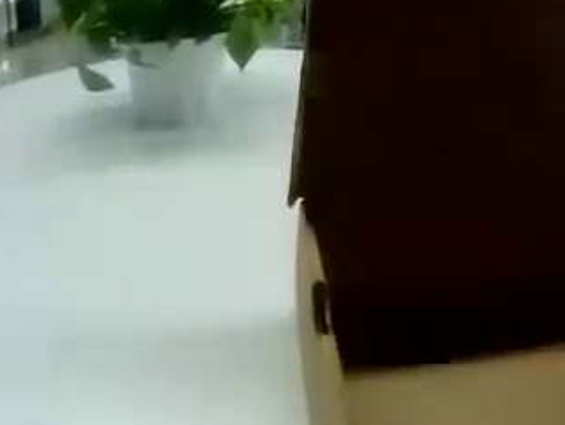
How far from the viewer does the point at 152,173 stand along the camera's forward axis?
41.9 centimetres

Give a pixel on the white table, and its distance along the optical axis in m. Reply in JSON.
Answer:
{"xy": [45, 334], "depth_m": 0.236}

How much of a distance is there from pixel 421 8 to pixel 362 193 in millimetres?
108

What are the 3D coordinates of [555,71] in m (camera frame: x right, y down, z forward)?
(0.156, -0.094, 0.175)

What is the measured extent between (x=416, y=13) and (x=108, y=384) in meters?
0.276

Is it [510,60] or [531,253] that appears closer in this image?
[510,60]

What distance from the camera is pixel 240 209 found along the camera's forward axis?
359mm

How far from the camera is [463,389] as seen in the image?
185mm

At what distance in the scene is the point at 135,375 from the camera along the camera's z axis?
0.700 feet

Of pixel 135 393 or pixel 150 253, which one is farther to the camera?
pixel 150 253

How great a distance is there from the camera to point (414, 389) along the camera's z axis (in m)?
0.190

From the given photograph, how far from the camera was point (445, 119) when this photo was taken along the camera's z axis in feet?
0.629

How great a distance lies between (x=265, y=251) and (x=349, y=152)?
0.138 meters

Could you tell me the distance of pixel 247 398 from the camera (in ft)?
0.664

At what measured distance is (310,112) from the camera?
190mm

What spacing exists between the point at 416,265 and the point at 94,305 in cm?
23.5

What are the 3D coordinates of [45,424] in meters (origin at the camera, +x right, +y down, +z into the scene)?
(-0.158, 0.121, 0.179)

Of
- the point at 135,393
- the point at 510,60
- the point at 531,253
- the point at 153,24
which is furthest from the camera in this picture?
the point at 153,24
